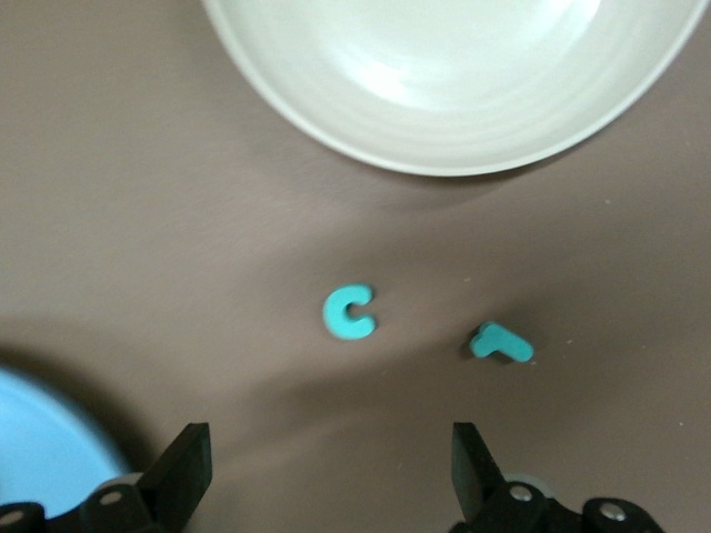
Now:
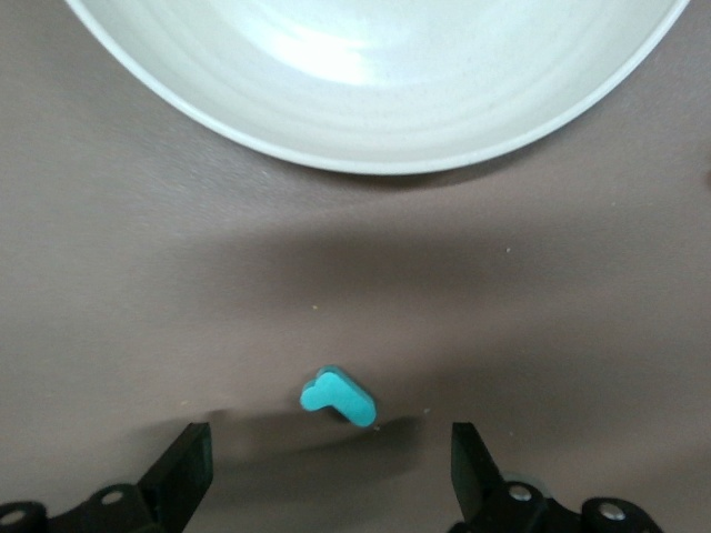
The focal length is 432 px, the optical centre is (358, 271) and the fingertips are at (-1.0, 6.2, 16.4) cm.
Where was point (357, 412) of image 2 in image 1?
[518, 351]
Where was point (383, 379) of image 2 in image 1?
[534, 319]
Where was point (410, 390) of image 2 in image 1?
[554, 326]
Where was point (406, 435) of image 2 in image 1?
[558, 364]
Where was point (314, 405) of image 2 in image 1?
[484, 352]
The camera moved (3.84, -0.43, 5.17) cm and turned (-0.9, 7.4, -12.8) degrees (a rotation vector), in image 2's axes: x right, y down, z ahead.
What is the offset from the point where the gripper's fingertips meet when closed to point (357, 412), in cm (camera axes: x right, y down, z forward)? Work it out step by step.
Match in image 1: (518, 351)
Lens distortion: small
With the camera's turn undone = (518, 351) rotated by (0.9, -7.4, 12.8) degrees = (437, 367)
Shift in x = 437 - 357 = 80 px
Pixels from centre = 437 - 358 = 79 px
Depth = (focal length × move right - pixels from centre × move ahead) / shift = (432 × 3.84 - 79 × 5.17) / 80 = (1658.88 - 408.43) / 80 = 1250.45 / 80 = 15.6 cm
Right of the camera = (x - centre x) × depth / focal length = (357 - 358) × 15.6 / 432 = 0.0 cm
Down from the camera = (y - centre y) × depth / focal length = (412 - 271) × 15.6 / 432 = 5.1 cm
From the fingertips = (right, down, depth) - fingertips = (0.0, 5.1, 15.6) - (-1.0, 6.2, 16.4) = (1.0, -1.1, -0.8) cm
Between the fingers? maybe
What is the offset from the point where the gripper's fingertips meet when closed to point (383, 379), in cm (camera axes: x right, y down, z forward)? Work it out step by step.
Match in image 1: (534, 319)
Lens distortion: small
With the camera's turn undone = (534, 319) rotated by (0.9, -7.4, 12.8) degrees = (459, 341)
Shift in x = 459 - 383 = 76 px
Pixels from centre = 459 - 358 = 101 px
Depth = (focal length × move right - pixels from centre × move ahead) / shift = (432 × 3.84 - 101 × 5.17) / 76 = (1658.88 - 522.17) / 76 = 1136.71 / 76 = 15.0 cm
Right of the camera = (x - centre x) × depth / focal length = (383 - 358) × 15.0 / 432 = 0.9 cm
Down from the camera = (y - centre y) × depth / focal length = (379 - 271) × 15.0 / 432 = 3.8 cm
From the fingertips = (right, down, depth) - fingertips = (0.9, 3.8, 15.0) - (-1.0, 6.2, 16.4) = (1.9, -2.4, -1.4) cm
Between the fingers? no
